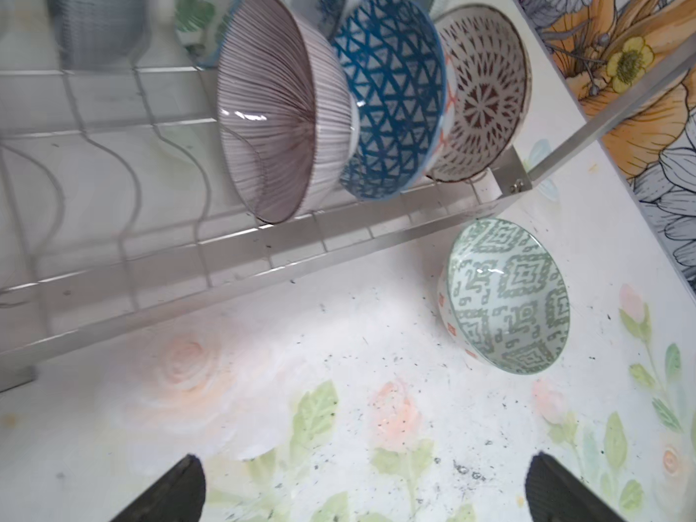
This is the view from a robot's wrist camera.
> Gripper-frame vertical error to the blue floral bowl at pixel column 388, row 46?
12.1 cm up
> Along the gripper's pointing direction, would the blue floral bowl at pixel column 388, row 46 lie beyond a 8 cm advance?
yes
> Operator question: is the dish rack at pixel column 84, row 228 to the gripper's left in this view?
yes
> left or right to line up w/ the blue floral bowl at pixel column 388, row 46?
right
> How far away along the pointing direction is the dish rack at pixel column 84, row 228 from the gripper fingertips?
15.3 cm
